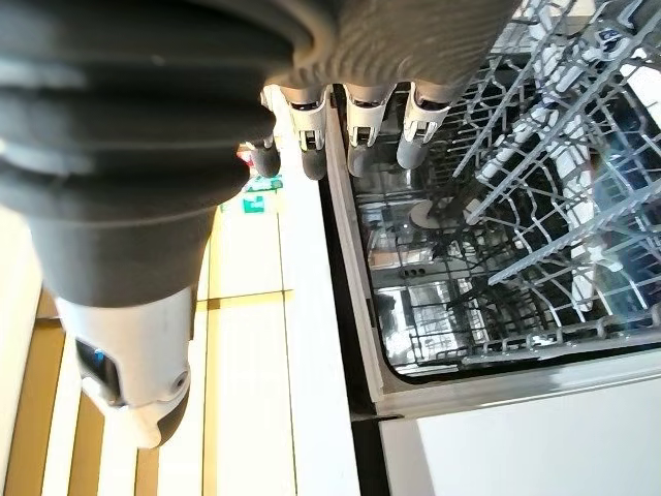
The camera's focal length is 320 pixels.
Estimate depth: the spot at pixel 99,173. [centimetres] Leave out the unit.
4.7
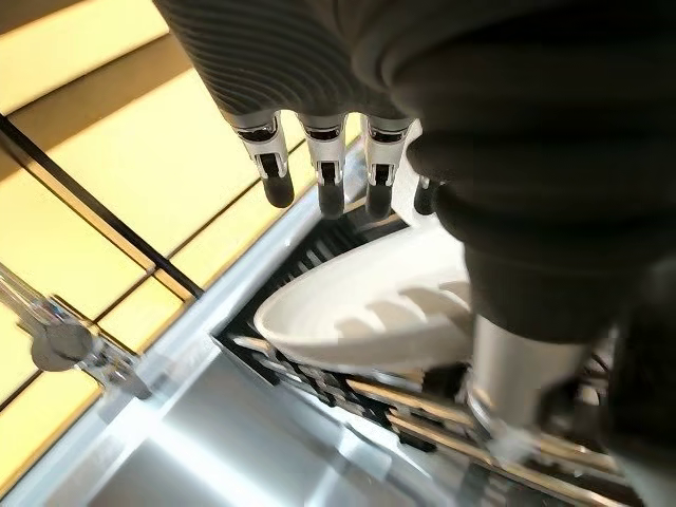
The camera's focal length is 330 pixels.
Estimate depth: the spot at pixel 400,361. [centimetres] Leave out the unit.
11.6
